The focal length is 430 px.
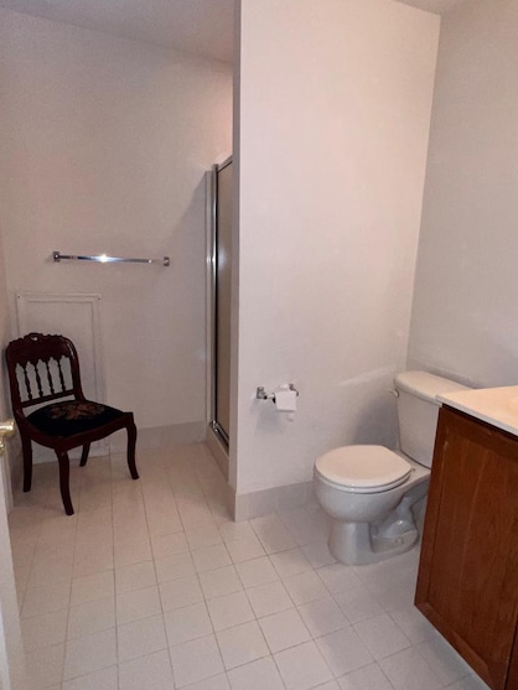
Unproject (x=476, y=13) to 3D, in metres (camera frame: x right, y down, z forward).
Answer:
(0.96, -1.45, 1.82)

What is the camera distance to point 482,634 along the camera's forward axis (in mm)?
1170

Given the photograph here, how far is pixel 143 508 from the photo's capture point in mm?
2273

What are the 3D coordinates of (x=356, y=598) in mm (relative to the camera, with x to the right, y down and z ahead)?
(394, 1014, 1628)

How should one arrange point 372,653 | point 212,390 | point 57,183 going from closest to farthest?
point 372,653
point 57,183
point 212,390

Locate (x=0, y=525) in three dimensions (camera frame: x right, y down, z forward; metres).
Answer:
(-0.56, 0.40, 0.98)

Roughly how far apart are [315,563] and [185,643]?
0.63m

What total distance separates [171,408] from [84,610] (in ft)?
4.80

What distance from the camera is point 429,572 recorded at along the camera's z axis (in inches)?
55.3

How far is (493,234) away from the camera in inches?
69.0

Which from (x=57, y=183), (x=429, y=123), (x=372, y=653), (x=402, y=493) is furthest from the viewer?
(x=57, y=183)

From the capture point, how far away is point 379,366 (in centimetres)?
230

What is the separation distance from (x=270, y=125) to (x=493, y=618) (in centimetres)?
198

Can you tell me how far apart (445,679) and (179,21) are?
3060 millimetres

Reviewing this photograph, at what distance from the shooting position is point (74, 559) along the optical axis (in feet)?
6.24

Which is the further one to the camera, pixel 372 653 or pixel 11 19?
pixel 11 19

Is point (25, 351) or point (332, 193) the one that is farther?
point (25, 351)

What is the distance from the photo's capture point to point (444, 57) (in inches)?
79.1

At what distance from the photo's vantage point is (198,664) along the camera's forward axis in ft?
4.55

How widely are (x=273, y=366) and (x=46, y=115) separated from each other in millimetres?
1834

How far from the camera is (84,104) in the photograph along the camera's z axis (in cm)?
250

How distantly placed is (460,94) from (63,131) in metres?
2.07

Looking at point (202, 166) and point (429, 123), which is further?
point (202, 166)
